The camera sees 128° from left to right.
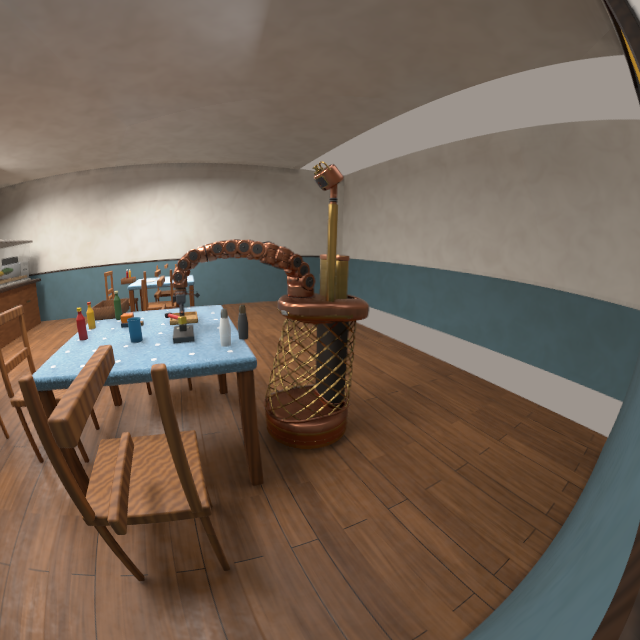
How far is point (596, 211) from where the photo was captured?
6.285 ft

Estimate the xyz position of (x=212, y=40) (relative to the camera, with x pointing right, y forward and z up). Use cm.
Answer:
(-89.6, 143.9, 233.1)

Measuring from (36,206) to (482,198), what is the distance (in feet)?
26.98

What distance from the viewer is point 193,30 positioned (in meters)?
1.25

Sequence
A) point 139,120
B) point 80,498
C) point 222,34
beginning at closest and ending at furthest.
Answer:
point 80,498
point 222,34
point 139,120

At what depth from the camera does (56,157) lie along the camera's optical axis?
281.3cm

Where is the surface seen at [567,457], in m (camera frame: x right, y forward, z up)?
(1.731, 1.297, -0.961)

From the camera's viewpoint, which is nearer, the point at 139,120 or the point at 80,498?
the point at 80,498

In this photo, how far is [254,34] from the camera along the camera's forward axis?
1447mm

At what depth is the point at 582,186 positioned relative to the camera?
199.5 centimetres

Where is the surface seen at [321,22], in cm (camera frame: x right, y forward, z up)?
(1.1, 133.3, 227.7)

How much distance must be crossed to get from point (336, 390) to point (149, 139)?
4.62 metres

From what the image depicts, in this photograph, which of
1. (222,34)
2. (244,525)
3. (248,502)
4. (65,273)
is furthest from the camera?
(65,273)

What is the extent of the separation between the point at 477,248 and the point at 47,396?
15.063ft

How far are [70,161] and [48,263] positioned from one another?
7.104 ft

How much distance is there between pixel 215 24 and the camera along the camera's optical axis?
123.9 cm

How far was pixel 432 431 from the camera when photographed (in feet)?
6.01

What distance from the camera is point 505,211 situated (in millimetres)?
3049

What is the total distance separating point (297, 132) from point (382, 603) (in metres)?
5.07

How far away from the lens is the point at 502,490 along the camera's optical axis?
1.19 m

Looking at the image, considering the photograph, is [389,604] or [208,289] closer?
[389,604]

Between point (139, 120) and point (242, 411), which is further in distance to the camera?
point (139, 120)

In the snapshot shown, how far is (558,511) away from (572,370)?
2256 millimetres
